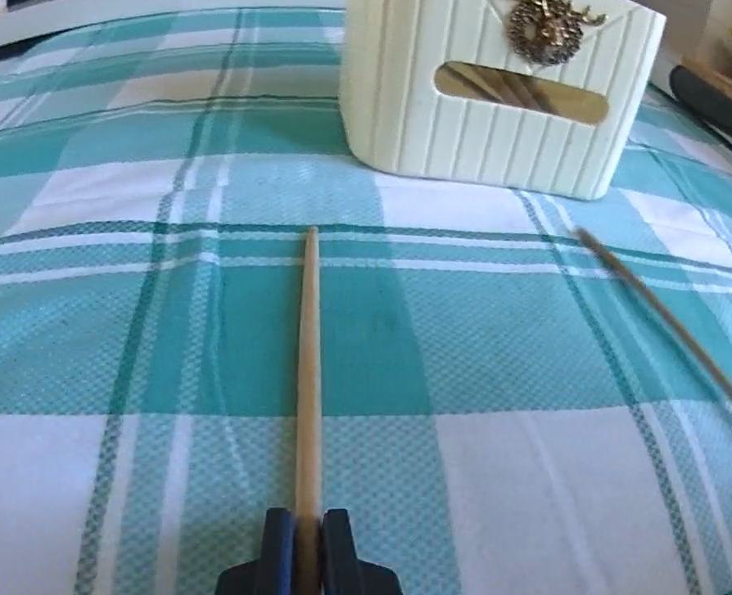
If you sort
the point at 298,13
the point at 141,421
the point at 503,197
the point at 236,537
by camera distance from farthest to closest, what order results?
the point at 298,13 → the point at 503,197 → the point at 141,421 → the point at 236,537

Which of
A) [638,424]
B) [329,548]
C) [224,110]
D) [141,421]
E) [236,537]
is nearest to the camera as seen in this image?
[329,548]

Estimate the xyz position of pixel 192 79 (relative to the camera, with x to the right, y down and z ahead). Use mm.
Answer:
(-129, -180, 362)

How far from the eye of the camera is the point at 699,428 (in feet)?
0.527

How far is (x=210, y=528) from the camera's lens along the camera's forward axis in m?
0.114

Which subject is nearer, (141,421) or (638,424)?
(141,421)

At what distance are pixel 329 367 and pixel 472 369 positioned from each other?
4.8 cm

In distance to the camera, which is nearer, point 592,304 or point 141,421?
point 141,421

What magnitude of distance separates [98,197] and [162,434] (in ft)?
0.481

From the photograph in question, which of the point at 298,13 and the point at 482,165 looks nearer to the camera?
the point at 482,165

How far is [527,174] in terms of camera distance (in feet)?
0.865

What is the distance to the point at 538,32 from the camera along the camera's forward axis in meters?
0.205

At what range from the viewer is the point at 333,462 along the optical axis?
134mm

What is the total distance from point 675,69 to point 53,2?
0.831m

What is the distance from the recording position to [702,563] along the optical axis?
0.390 ft

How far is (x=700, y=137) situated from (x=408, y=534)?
1.955 feet

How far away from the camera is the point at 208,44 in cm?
44.9

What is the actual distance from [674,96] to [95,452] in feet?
2.465

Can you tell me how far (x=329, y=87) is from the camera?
1.177 ft

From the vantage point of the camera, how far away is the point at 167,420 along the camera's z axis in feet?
0.444

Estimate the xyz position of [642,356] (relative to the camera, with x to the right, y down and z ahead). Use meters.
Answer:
(0.114, 0.019, 0.185)

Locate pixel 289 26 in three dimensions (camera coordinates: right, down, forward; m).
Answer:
(-0.075, -0.316, 0.518)

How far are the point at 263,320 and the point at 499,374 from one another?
82 mm
